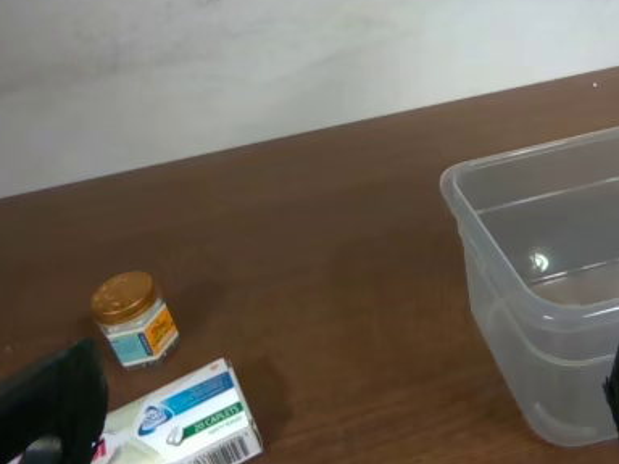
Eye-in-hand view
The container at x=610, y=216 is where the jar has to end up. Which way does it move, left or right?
Right.
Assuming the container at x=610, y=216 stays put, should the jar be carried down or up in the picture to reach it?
Up.
